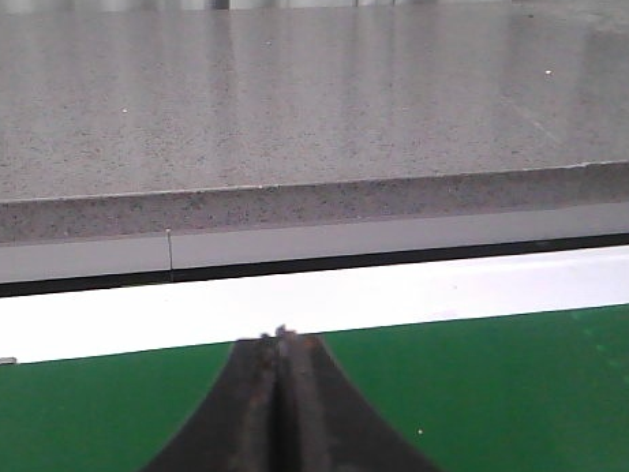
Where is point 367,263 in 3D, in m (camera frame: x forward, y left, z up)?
(0.641, -0.050, -0.027)

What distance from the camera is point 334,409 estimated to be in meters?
0.087

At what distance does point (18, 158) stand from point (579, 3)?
97.8 centimetres

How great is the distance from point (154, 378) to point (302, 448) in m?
0.342

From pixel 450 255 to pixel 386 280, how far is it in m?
0.077

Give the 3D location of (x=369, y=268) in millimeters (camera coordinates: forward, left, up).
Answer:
(636, -51, -30)

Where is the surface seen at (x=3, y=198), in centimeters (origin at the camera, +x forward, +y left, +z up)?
(52.8, 25.1, 3.0)

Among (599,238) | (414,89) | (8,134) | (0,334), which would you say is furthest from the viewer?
(414,89)

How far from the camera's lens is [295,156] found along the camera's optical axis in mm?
618

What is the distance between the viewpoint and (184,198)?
0.557 m

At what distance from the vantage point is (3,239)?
21.44 inches

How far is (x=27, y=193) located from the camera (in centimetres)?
53.8

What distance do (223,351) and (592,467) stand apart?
8.59 inches

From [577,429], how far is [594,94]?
0.506 m

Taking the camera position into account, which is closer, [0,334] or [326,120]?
[0,334]

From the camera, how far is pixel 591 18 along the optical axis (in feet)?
3.548

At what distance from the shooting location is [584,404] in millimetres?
401

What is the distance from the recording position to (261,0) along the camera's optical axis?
1097 mm

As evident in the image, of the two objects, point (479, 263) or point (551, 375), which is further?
point (479, 263)

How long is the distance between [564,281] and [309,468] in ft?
1.964

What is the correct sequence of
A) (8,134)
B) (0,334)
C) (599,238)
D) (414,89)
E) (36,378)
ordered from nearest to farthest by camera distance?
(36,378)
(0,334)
(8,134)
(599,238)
(414,89)

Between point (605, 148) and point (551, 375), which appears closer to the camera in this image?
point (551, 375)

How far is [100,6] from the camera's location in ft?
3.422
